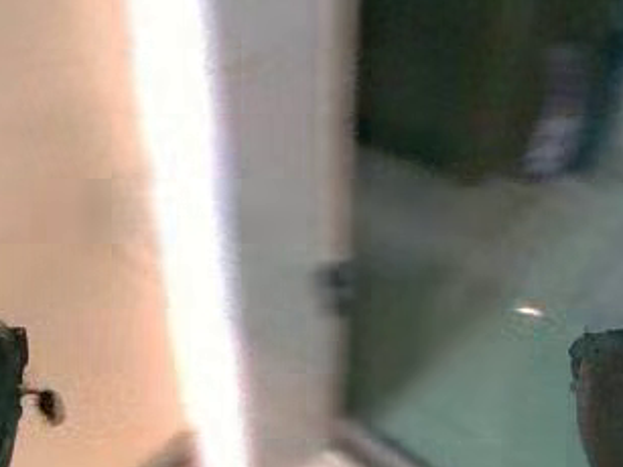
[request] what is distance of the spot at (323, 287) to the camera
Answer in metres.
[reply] About 0.865 metres
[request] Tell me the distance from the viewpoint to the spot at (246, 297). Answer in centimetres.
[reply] About 78.4 centimetres
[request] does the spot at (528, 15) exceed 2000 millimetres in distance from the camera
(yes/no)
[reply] No
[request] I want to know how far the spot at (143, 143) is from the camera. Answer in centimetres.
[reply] About 71.0 centimetres
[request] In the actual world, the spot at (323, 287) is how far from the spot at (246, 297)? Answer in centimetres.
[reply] About 11.0 centimetres
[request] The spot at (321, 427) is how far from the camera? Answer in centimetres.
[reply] About 93.0 centimetres
